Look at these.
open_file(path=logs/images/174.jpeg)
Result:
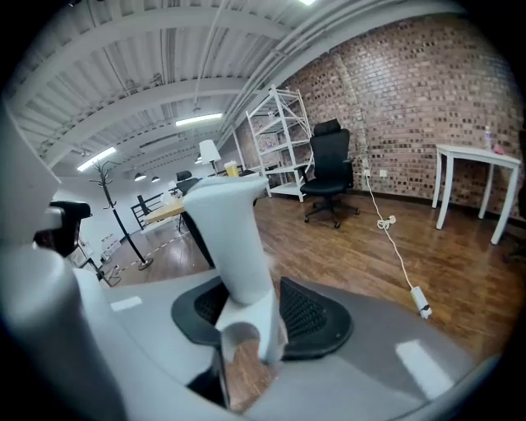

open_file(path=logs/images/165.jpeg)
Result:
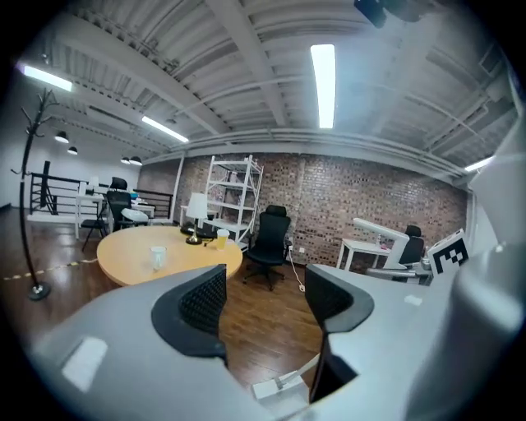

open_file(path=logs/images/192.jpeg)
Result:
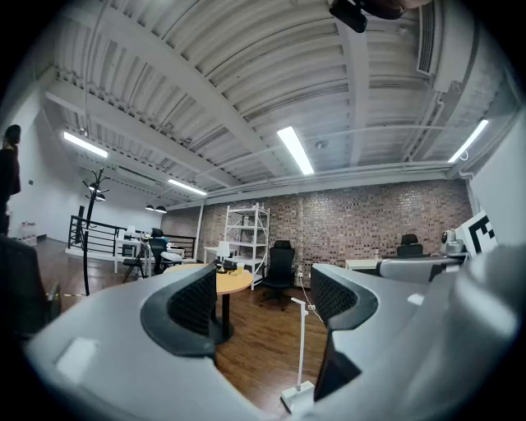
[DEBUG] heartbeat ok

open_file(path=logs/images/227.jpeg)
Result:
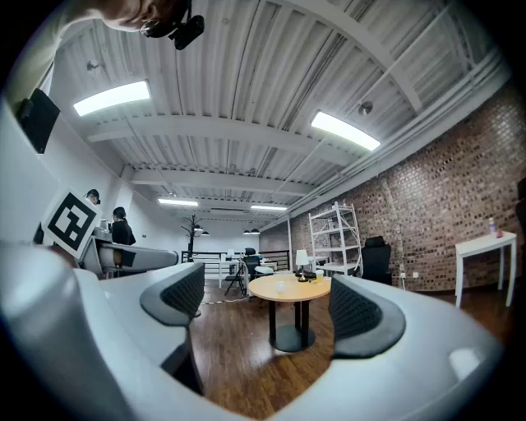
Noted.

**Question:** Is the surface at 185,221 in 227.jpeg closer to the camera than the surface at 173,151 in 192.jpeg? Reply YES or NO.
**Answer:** NO.

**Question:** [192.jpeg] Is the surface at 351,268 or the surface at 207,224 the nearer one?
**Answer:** The surface at 351,268.

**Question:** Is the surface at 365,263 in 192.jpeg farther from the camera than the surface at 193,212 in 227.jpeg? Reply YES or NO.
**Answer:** NO.

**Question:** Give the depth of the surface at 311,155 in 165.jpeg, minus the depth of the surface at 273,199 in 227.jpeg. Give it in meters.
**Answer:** -2.42 m.

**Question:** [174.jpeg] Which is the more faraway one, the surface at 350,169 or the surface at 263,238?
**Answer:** The surface at 263,238.

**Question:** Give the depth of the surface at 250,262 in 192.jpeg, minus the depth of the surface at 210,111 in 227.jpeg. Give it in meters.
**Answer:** 1.28 m.

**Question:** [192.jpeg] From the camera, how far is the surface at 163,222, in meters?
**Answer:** 4.97 m.

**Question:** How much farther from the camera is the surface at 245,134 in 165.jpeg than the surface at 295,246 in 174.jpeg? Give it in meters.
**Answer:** 1.38 m.

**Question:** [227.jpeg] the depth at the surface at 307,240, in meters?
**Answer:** 4.22 m.

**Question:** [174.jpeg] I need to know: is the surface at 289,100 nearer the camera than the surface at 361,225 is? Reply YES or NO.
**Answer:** NO.

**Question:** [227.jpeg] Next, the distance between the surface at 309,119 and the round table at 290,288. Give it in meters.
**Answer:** 2.27 m.

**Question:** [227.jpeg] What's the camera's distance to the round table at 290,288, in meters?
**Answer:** 1.12 m.

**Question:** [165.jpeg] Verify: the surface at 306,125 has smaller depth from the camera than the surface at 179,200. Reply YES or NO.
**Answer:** YES.

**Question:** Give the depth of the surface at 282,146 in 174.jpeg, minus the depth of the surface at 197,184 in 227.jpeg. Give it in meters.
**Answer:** -0.88 m.

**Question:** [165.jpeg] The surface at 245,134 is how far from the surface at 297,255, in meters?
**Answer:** 2.83 m.

